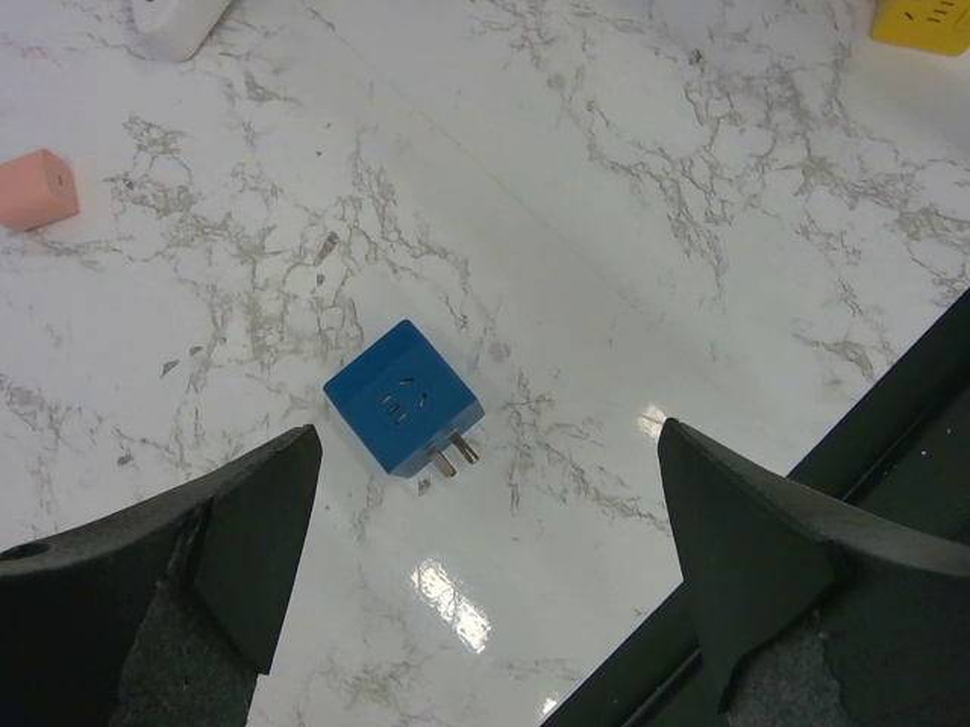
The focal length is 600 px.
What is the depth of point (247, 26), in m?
0.435
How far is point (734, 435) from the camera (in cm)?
34.6
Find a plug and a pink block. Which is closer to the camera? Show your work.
Plug: pixel (403, 402), depth ≈ 30.2 cm
Pink block: pixel (34, 190), depth ≈ 38.4 cm
Comparison: 30.2 < 38.4
Closer: plug
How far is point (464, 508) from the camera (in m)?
0.347
